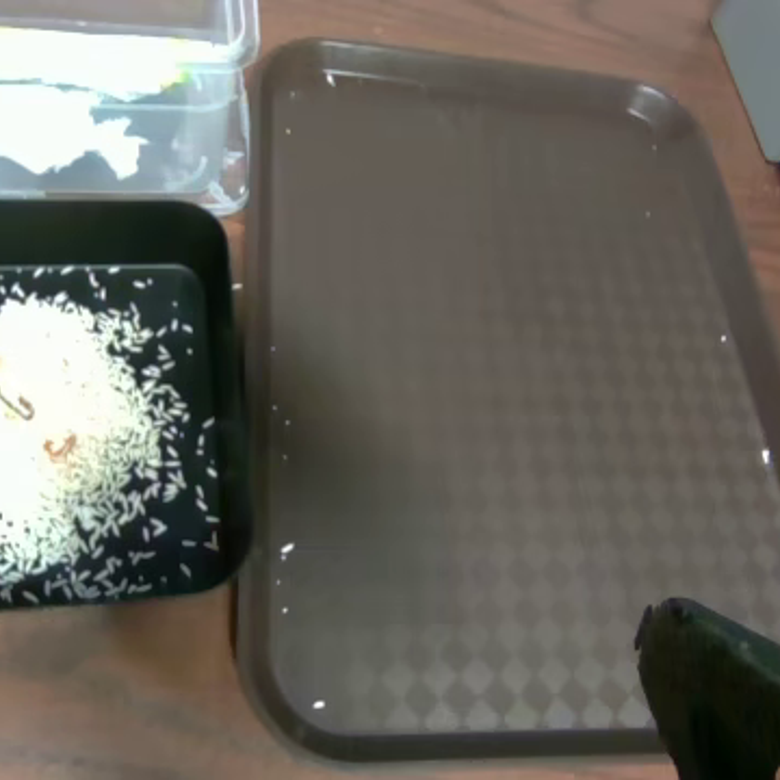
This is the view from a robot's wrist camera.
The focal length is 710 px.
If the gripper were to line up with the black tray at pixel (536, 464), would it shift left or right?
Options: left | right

right

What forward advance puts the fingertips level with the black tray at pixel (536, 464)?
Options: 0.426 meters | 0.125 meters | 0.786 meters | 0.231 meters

0.231 meters

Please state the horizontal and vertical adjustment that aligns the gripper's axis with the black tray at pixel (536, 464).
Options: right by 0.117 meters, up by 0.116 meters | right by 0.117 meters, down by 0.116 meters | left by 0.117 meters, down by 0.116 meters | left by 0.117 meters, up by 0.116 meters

right by 0.117 meters, down by 0.116 meters

